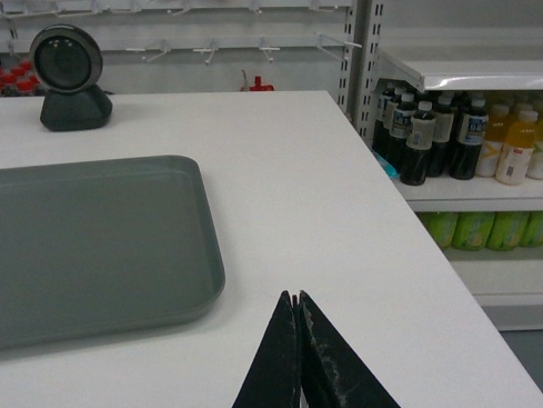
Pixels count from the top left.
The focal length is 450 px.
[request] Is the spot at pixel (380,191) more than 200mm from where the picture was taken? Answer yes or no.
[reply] yes
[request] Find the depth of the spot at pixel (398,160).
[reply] The spot at pixel (398,160) is at a depth of 1195mm.
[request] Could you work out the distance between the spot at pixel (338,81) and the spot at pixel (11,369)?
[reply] The Euclidean distance from the spot at pixel (338,81) to the spot at pixel (11,369) measures 1192mm.
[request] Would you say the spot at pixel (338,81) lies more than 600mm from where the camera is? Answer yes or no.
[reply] yes
